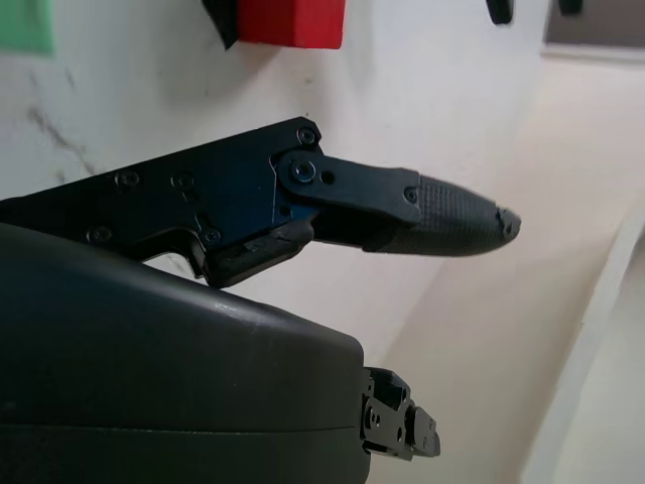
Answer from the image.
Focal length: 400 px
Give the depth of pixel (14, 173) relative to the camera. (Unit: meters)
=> 0.181 m
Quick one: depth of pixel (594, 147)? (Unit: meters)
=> 0.822 m
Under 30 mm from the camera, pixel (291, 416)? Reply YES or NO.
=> NO
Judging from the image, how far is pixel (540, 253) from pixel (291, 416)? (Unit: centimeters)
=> 80.9 cm
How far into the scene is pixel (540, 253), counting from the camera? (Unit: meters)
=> 0.768 m
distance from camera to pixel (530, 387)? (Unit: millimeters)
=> 674 mm
